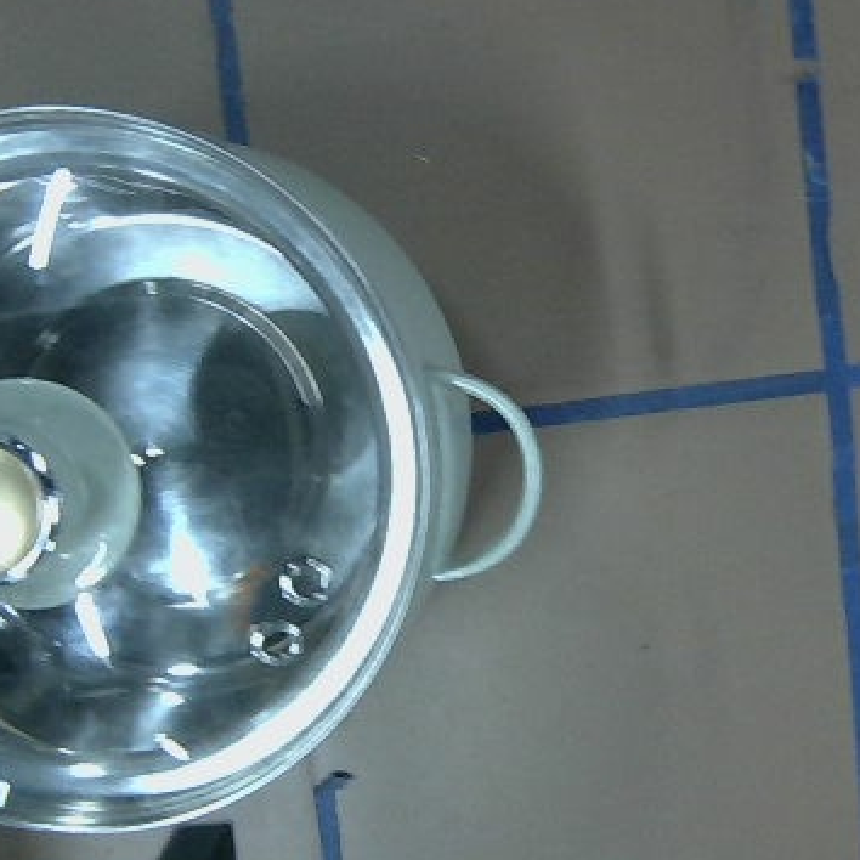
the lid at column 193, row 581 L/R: left
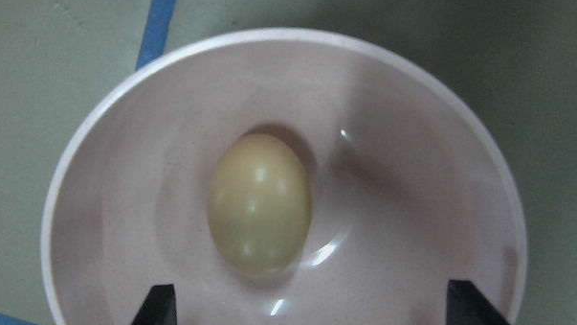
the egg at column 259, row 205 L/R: left
